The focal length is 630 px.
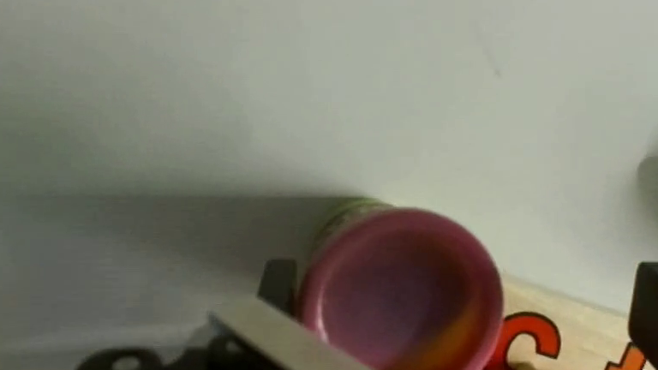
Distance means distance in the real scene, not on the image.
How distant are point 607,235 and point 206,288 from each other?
13.2cm

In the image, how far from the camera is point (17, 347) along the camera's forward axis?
0.620 ft

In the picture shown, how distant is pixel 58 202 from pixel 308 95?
0.079 metres

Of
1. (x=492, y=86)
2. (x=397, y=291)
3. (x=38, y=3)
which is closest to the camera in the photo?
(x=397, y=291)

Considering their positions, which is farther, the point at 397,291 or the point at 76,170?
the point at 76,170

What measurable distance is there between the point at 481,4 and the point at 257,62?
7.0cm

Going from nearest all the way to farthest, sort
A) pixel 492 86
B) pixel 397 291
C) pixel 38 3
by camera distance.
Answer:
1. pixel 397 291
2. pixel 38 3
3. pixel 492 86

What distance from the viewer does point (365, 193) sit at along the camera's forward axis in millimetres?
195

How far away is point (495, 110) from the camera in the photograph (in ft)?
0.644

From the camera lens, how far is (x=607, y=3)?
19.5cm

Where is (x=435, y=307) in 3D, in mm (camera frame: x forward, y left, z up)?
(145, -25, -29)

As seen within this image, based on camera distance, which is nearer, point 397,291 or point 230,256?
point 397,291

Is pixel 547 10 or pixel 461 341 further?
pixel 547 10

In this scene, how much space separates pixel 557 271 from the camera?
20.6 cm

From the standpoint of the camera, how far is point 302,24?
7.30 inches

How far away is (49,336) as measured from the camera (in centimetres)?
18.9

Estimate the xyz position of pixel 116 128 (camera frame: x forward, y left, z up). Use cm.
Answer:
(18.3, 6.1, 1.6)

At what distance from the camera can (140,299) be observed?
0.190 metres

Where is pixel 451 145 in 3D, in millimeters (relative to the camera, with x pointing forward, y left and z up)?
(196, -38, 12)

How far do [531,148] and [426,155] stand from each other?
35 mm

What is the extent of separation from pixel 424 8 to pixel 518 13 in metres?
0.030

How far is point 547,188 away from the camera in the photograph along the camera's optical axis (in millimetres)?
202

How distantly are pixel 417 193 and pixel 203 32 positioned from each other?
0.080m
